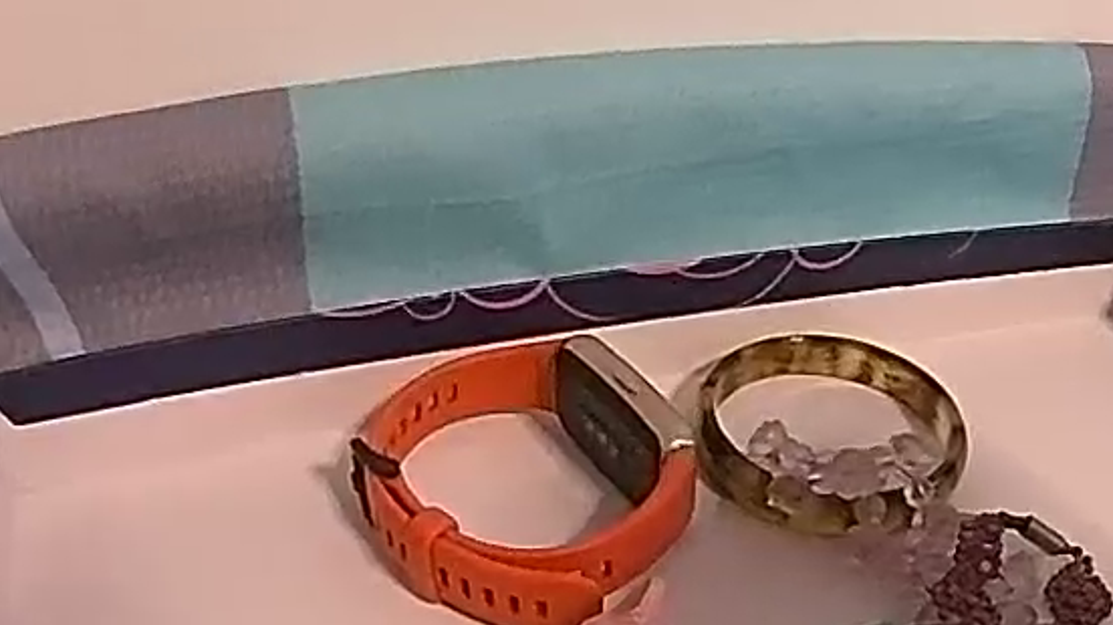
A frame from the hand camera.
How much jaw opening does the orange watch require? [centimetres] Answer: 6.2 centimeters
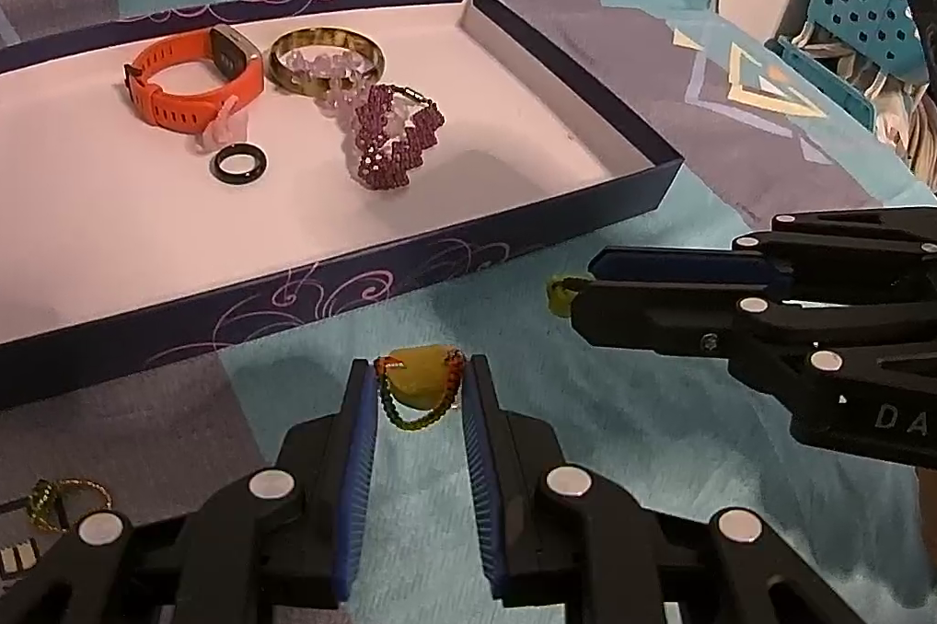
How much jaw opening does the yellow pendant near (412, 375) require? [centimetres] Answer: 1.4 centimeters
